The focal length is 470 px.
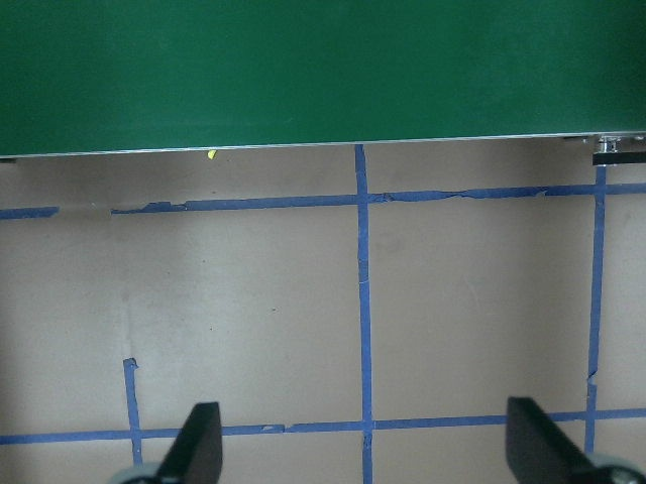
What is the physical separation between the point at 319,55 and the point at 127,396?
0.393 m

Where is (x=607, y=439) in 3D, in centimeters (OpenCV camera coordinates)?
(30.4, 21.5, 50.4)

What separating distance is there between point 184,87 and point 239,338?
0.251m

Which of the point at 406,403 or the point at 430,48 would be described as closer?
the point at 430,48

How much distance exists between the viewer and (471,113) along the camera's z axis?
38.6 cm

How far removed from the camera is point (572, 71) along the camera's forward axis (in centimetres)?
38.4

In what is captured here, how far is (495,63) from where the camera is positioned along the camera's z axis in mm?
383

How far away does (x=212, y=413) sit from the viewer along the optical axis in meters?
0.137

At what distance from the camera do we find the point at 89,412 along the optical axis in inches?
19.50

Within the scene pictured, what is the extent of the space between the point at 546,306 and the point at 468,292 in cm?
8.3

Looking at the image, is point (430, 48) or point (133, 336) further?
point (133, 336)

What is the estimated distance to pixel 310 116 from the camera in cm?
38.5

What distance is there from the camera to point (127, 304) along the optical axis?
0.480 m

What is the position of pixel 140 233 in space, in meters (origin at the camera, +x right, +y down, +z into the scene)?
(-0.187, -0.008, 0.470)

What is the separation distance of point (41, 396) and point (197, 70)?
37.9 cm

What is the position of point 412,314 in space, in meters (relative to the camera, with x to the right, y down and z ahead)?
(0.088, 0.075, 0.484)

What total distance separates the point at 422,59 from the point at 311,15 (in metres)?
0.097

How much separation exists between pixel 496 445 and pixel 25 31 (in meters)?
0.592

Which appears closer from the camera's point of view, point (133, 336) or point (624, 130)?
point (624, 130)

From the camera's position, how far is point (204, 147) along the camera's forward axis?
38.8 centimetres

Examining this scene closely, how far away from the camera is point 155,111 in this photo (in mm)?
383
